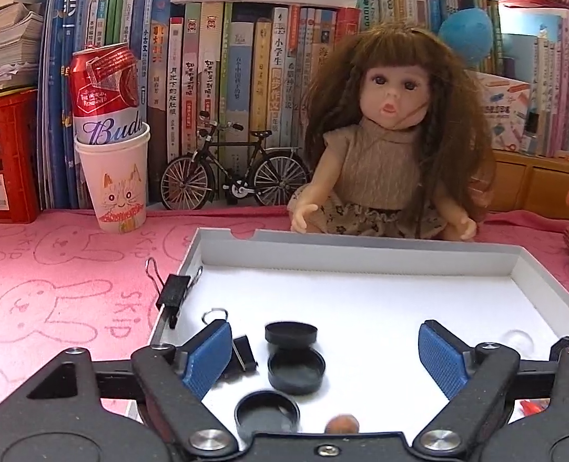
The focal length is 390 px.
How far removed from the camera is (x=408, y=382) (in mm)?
226

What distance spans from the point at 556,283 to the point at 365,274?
0.171 metres

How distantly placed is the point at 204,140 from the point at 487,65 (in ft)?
1.282

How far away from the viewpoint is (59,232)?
0.370 m

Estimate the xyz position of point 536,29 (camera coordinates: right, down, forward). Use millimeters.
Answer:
(360, -300, 431)

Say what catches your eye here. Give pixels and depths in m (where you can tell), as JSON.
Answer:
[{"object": "pink cloth", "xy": [40, 278], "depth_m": 0.295}, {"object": "shallow white tray", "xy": [535, 271], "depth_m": 0.303}, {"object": "brown nut", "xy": [342, 425], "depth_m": 0.178}, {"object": "clear dome", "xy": [514, 339]}, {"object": "black binder clip", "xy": [174, 293], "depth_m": 0.237}]

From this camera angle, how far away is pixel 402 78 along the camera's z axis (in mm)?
321

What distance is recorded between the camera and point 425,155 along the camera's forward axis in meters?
0.355

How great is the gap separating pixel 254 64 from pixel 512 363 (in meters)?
0.422

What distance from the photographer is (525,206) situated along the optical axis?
1.568ft

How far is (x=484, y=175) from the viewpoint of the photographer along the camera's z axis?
1.369ft

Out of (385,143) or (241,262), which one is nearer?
(241,262)

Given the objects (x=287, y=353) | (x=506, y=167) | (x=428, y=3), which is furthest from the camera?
(x=506, y=167)

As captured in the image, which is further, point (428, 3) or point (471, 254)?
point (428, 3)

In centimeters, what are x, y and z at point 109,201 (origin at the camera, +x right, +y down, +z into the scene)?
(-17.3, -2.9, 36.0)

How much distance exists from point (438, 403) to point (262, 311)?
13.8cm

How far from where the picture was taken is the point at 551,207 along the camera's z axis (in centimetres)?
47.2

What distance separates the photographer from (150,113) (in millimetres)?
418
